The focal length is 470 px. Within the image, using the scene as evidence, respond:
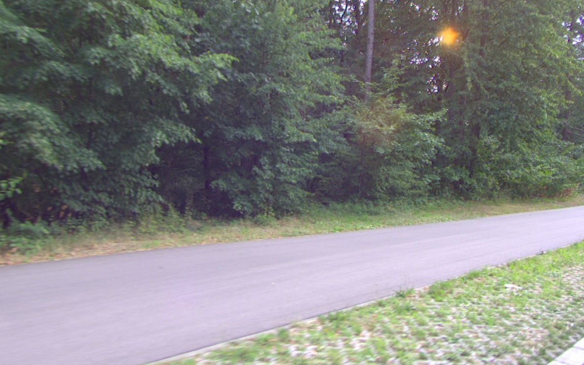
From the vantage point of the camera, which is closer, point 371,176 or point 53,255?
point 53,255

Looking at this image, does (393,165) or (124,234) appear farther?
(393,165)

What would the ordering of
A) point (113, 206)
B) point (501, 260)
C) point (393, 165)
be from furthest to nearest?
point (393, 165) → point (113, 206) → point (501, 260)

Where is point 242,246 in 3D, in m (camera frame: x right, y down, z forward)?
(-0.90, 1.09, 8.34)

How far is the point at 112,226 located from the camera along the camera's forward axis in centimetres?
887

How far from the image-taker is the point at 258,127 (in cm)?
1132

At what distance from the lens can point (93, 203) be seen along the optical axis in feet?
32.5

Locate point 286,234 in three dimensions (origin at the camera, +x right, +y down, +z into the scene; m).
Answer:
(-0.13, 1.07, 10.07)

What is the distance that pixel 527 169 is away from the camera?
25862 mm

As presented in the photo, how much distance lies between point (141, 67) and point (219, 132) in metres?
3.61

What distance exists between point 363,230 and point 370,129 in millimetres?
3754

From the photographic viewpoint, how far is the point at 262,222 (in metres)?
11.4

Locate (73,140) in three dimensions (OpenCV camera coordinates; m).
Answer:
(-3.85, -0.72, 7.91)

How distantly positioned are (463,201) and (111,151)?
15.2 m

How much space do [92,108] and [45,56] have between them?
125 cm

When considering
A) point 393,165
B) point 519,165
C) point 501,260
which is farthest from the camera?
point 519,165

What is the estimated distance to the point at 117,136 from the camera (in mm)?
8675

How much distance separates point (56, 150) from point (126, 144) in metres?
1.76

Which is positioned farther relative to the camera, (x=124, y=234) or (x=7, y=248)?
(x=124, y=234)

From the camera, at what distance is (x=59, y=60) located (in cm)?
766

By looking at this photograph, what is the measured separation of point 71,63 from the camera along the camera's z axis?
757 cm

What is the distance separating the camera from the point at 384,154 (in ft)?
52.0

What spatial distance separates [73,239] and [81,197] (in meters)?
1.56
